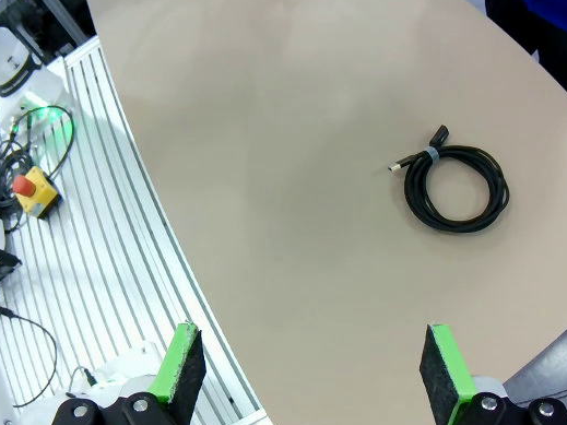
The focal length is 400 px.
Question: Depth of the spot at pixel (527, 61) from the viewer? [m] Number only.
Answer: 0.504

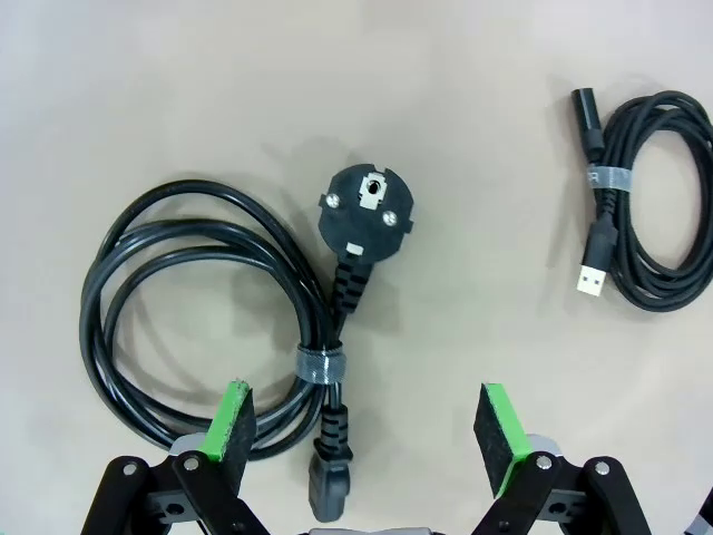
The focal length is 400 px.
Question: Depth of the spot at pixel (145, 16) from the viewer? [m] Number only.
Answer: 0.145

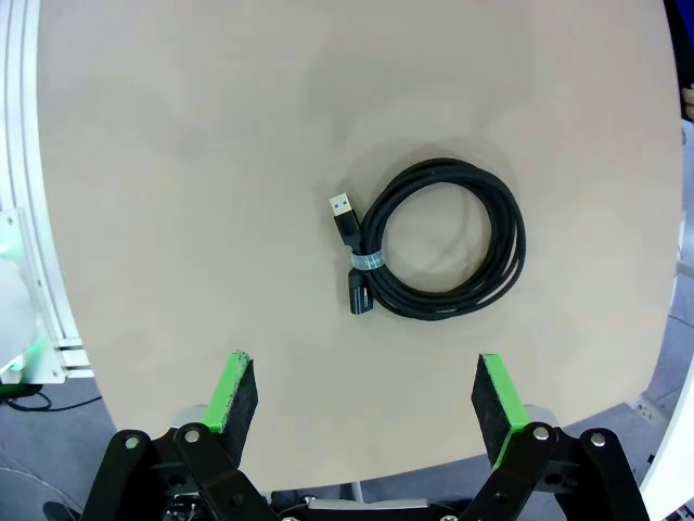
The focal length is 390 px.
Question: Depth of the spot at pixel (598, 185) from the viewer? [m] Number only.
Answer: 0.292

